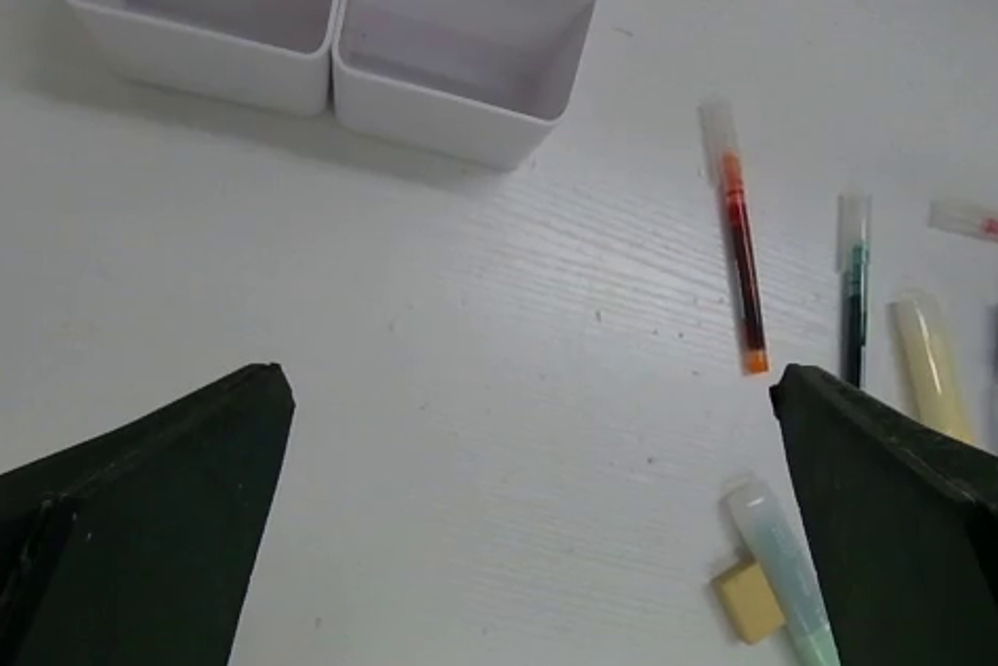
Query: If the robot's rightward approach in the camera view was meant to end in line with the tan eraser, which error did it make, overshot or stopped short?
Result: stopped short
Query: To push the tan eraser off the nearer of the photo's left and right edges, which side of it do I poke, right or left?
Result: left
